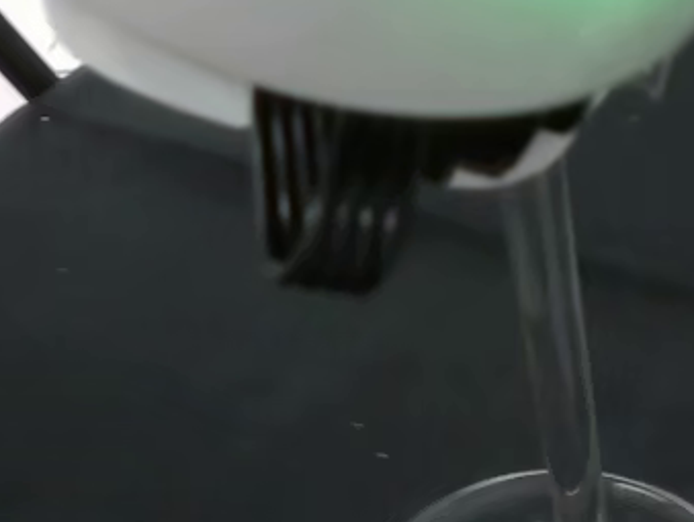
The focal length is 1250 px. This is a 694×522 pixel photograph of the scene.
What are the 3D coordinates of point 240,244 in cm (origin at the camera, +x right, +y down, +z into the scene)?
(-3.9, -0.6, 46.3)

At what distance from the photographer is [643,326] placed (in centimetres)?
38.9

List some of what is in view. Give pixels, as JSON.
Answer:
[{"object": "glass rod", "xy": [572, 443]}]

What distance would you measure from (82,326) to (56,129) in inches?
5.65

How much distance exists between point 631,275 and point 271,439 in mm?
127

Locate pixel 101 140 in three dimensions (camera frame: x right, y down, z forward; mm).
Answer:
(-107, -53, 543)

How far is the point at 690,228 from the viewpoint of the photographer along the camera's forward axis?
41.9 centimetres

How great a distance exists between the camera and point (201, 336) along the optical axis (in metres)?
0.428

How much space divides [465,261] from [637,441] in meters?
0.099

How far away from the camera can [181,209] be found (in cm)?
48.9

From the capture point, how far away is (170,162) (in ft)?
1.694

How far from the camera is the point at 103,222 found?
0.493 meters

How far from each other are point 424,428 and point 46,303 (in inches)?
6.45

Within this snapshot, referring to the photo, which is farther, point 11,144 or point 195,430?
point 11,144

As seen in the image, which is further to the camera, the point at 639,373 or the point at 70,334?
the point at 70,334

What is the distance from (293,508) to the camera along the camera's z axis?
0.361 meters

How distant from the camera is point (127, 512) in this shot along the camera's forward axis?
1.220 ft

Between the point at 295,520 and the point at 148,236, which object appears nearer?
the point at 295,520
